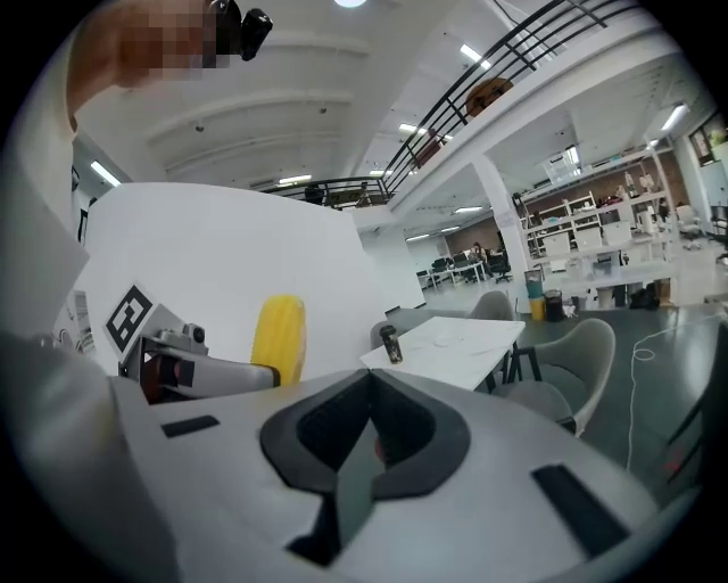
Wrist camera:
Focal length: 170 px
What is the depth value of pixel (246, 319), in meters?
1.369 m
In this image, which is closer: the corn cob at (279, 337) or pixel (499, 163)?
the corn cob at (279, 337)
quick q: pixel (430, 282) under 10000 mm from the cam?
yes
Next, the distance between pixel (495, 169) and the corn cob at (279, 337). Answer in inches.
119.9 in
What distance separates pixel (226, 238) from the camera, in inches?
53.9 in
